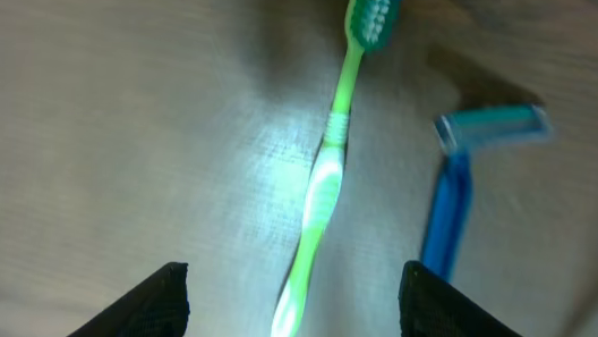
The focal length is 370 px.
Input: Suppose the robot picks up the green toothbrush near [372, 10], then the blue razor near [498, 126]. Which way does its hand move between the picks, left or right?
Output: right
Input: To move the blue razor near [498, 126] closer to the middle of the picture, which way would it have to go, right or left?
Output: left
